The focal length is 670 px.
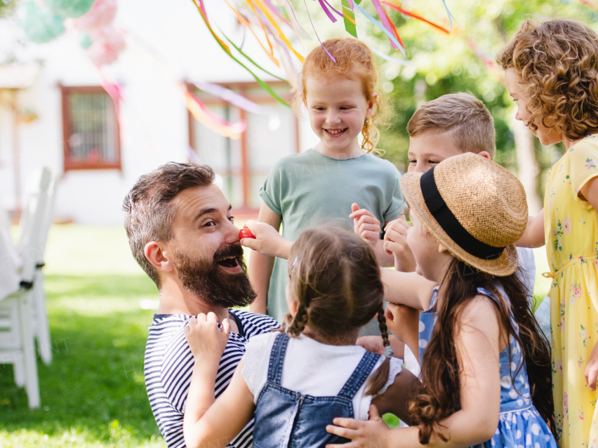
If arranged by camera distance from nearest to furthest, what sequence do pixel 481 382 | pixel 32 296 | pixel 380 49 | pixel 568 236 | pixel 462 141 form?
1. pixel 481 382
2. pixel 568 236
3. pixel 462 141
4. pixel 32 296
5. pixel 380 49

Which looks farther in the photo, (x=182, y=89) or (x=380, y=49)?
(x=380, y=49)

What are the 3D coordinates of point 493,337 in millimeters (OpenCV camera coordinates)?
(380, 222, 1315)

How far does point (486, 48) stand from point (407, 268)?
1094cm

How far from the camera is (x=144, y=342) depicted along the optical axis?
15.7ft

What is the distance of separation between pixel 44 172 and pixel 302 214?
2167 millimetres

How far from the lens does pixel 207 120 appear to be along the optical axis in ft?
13.1

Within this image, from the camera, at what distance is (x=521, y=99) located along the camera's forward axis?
1752 mm

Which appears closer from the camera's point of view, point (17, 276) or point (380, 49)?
point (17, 276)

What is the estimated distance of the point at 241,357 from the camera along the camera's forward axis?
4.93 feet

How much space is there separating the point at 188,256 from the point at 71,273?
6.94m

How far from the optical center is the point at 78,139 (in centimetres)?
1437

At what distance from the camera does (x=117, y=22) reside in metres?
5.16

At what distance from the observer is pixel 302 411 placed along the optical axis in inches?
48.5

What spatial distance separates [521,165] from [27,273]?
1056 cm

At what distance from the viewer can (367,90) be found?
2.11 meters

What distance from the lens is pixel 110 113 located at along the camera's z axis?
1432 centimetres

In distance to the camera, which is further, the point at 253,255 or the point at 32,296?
the point at 32,296

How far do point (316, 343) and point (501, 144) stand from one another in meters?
19.0

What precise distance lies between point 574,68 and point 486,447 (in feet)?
3.07

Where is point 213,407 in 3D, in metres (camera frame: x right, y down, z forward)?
(-0.17, 0.36, 1.29)

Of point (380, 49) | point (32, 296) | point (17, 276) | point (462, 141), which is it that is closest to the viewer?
point (462, 141)

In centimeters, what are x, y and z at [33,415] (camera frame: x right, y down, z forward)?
(-131, 94, 325)
